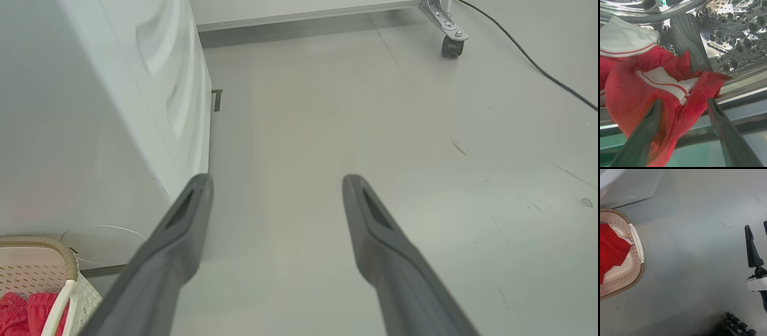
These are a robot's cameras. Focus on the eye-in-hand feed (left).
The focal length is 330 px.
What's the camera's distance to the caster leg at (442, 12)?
87.1 centimetres

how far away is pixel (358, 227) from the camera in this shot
9.8 centimetres

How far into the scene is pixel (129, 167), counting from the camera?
31.2 centimetres

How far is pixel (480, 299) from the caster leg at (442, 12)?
72.2 centimetres

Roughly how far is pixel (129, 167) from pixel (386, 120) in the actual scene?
51.8 centimetres

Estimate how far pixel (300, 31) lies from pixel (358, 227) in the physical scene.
97.9 centimetres

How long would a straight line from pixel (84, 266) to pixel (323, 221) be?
35.5 centimetres

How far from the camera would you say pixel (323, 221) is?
52.7 centimetres

